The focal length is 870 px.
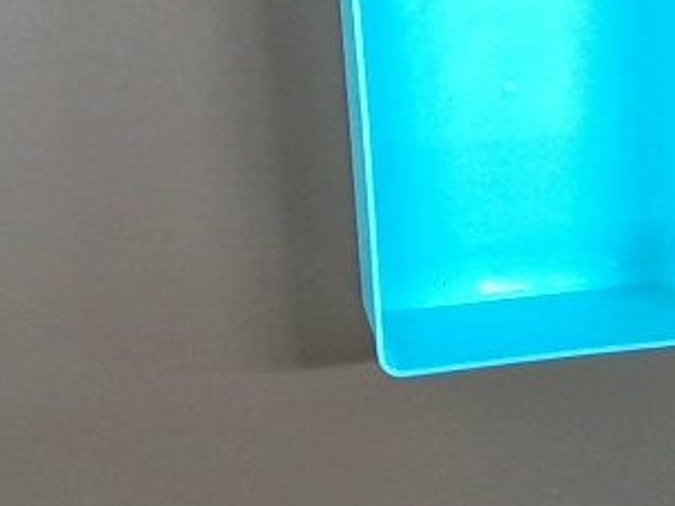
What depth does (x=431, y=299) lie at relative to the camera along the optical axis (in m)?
0.640

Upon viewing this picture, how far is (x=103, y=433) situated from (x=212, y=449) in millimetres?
81

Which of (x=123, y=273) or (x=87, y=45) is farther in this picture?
(x=123, y=273)

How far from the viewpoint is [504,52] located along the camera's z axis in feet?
1.997

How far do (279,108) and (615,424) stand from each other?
34.7cm

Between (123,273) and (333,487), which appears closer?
(123,273)

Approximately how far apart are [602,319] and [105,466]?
0.364 metres

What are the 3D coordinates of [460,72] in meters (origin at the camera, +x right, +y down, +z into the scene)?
(0.083, -0.125, 0.607)

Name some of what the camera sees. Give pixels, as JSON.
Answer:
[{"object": "bin", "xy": [355, 130]}]

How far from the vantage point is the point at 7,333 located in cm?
59.4

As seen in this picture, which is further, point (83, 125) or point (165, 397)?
point (165, 397)

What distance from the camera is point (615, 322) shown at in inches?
23.40

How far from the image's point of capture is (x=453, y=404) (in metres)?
0.657

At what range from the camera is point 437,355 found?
560mm

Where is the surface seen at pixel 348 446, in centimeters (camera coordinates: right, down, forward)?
(0.7, 14.4, 65.2)

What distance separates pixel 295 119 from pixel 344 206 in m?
0.070

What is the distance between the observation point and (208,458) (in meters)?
0.637

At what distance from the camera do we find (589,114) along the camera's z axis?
0.628 meters
